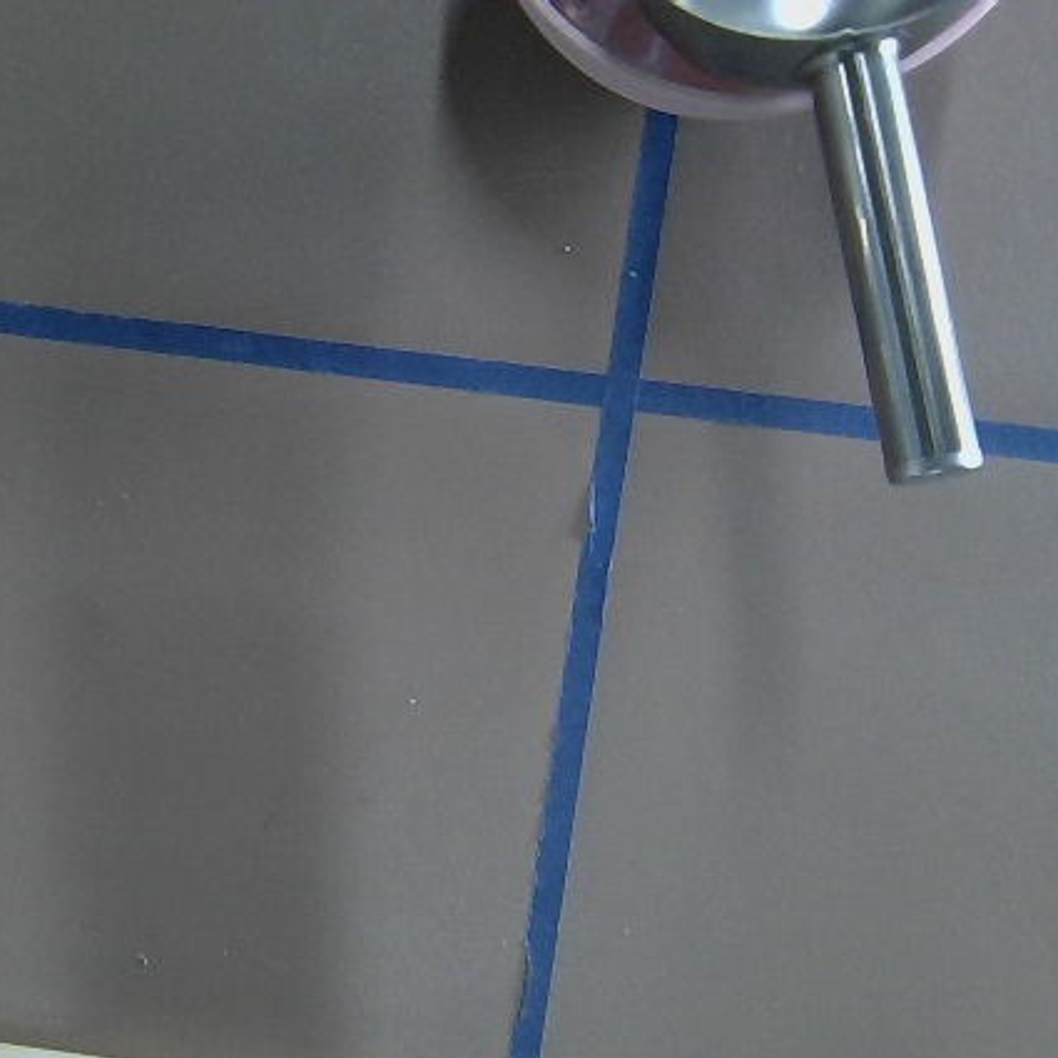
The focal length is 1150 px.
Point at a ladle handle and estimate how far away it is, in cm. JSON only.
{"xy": [860, 98], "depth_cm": 24.7}
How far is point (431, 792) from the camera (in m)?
0.370
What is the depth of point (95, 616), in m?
0.371
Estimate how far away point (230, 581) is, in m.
0.367
